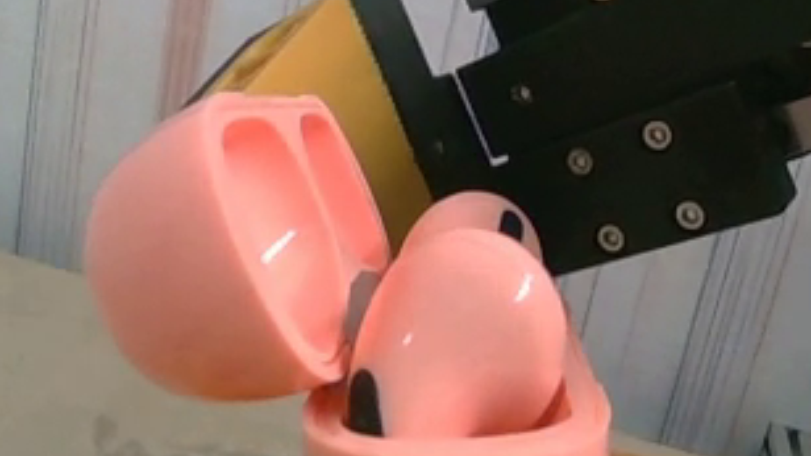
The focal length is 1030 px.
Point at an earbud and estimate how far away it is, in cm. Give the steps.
Pixel: (459, 354)
Edge pixels: (362, 322), (567, 322)
Size in pixels = 567 - 362 = 205 px
Actual size ≈ 1.4 cm
Distance = focal length * actual size / size in pixels = 1030 * 1.4 / 205 = 7.0 cm
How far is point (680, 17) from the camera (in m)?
0.169
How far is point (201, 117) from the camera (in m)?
0.068
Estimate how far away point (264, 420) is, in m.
0.606
